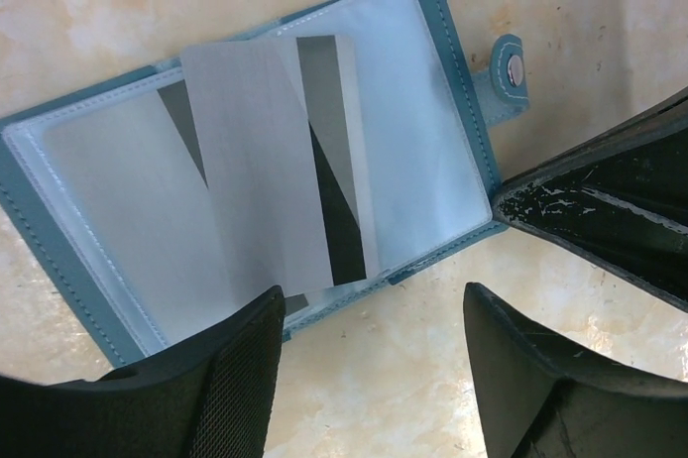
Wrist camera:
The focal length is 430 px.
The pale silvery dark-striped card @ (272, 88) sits 0.14 m from the camera.
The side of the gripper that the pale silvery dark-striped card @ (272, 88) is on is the left.
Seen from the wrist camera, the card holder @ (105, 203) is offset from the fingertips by 0.09 m left.
